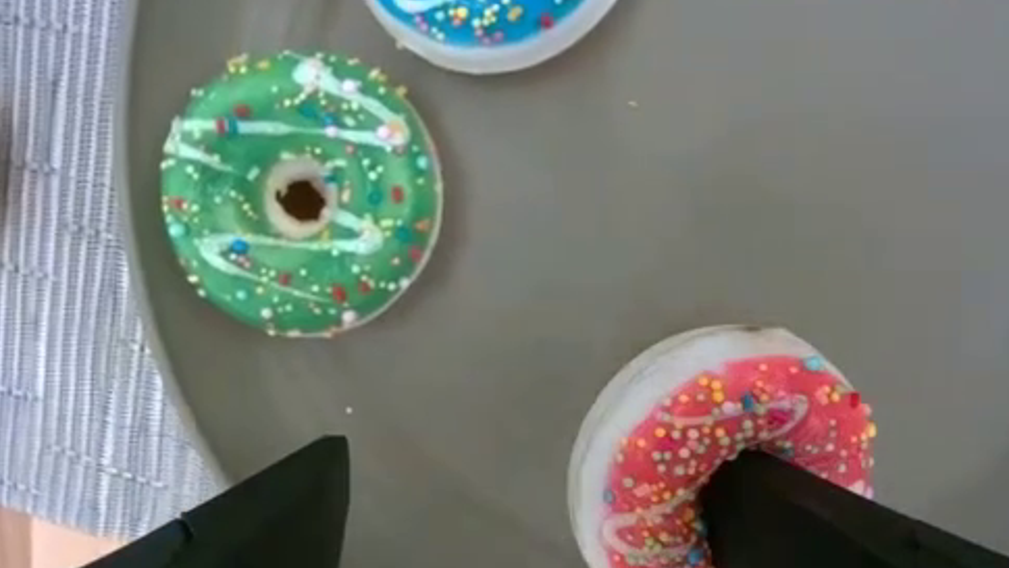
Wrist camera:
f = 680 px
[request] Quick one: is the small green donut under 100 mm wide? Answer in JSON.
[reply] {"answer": true}
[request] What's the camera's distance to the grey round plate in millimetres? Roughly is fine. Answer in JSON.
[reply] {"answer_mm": 113}
